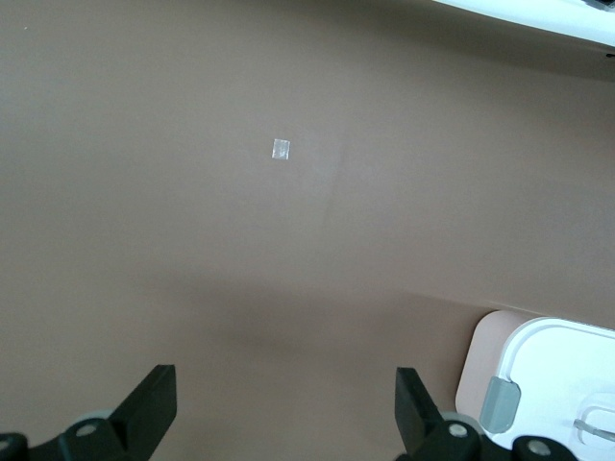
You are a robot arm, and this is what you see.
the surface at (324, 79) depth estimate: 56.0 centimetres.
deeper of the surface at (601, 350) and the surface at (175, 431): The surface at (175, 431).
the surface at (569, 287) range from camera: 59.0 centimetres.
